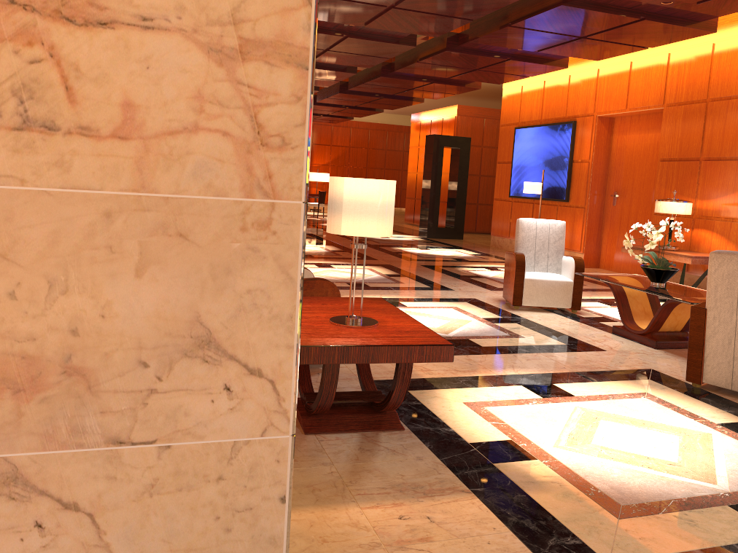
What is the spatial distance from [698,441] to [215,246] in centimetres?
301

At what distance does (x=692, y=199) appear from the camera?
9.04m

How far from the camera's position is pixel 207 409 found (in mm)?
1587

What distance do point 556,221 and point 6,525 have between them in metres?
6.60

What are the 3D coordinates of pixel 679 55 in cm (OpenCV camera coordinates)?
(450, -320, 925)

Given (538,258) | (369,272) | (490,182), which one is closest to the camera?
(538,258)

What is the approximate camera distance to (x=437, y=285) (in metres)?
8.24

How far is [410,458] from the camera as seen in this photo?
3.01m

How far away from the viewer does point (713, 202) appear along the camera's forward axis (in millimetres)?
8706

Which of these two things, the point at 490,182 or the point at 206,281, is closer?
the point at 206,281

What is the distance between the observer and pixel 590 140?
1113 centimetres

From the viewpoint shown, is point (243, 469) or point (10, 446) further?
point (243, 469)

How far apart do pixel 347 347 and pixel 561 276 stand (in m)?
4.70

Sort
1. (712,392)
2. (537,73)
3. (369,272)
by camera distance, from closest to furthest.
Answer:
(712,392) → (369,272) → (537,73)

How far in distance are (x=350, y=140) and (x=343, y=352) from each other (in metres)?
24.4

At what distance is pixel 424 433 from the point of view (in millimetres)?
3323

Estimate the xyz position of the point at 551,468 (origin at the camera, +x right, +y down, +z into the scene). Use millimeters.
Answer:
(838, 882, 3005)

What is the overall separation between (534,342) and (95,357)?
448 centimetres

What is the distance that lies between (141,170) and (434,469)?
200 cm

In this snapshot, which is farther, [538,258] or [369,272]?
[369,272]

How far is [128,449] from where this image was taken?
60.7 inches

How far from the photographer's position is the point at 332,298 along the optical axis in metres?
3.96

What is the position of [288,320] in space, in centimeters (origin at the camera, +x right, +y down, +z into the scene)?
(-20, 11, 162)
